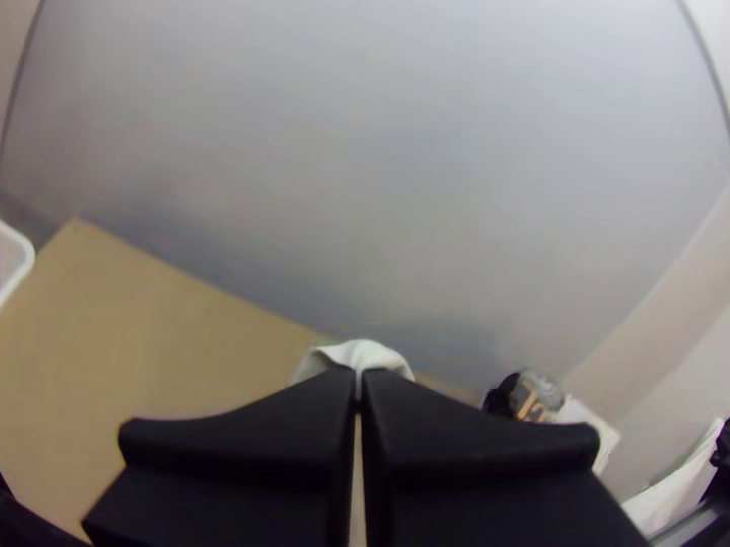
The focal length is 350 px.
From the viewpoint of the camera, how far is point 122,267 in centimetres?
47.5

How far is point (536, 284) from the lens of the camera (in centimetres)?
84.5

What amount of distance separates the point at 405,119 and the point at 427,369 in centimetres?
67.5

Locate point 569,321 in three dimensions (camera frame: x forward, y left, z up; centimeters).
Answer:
(95.1, -63.7, -14.7)

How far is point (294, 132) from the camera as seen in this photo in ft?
1.90

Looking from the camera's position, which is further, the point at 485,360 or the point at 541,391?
the point at 485,360

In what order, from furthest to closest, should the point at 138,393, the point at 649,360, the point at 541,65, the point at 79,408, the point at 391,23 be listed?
the point at 649,360 → the point at 541,65 → the point at 391,23 → the point at 138,393 → the point at 79,408

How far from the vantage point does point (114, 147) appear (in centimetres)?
52.7

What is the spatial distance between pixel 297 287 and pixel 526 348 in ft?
2.36

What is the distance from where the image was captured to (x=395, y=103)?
1.878 feet

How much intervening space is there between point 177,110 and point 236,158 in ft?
0.49

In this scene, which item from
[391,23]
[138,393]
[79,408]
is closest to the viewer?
[79,408]

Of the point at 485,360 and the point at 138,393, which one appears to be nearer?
the point at 138,393

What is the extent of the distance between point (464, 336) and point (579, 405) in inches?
14.41

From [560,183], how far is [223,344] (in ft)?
2.50

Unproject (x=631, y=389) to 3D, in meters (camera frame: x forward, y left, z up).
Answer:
(1.340, -1.372, -0.585)

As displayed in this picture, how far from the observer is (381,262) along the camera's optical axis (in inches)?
29.64

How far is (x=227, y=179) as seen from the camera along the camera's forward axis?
0.61 m

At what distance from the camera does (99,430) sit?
0.28 meters

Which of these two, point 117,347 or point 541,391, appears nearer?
point 117,347

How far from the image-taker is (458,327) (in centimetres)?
88.7

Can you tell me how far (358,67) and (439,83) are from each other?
5.84 inches

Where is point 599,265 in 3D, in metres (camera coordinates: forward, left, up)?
(0.843, -0.675, 0.025)
